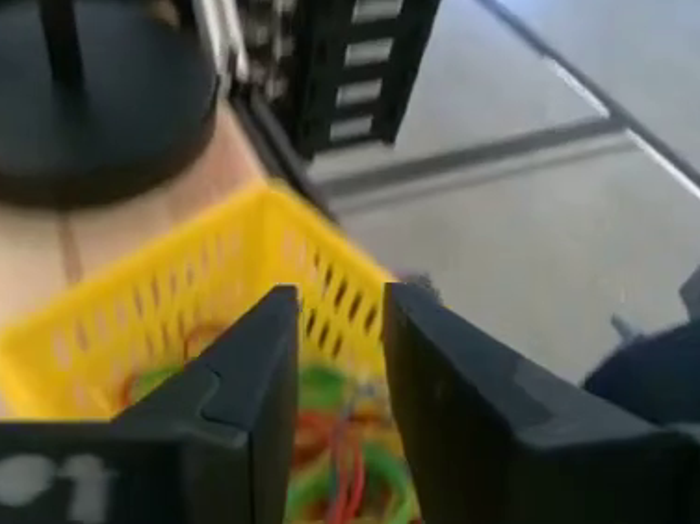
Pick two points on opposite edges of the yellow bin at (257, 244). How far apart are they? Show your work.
Real size ≈ 11.8 cm
Edge pixels: (6, 327), (385, 272)
Apparent size = √((385 - 6)² + (327 - 272)²) = 383 px
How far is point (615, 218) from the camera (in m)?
1.485
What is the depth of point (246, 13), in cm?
46.2
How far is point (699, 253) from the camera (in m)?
1.434
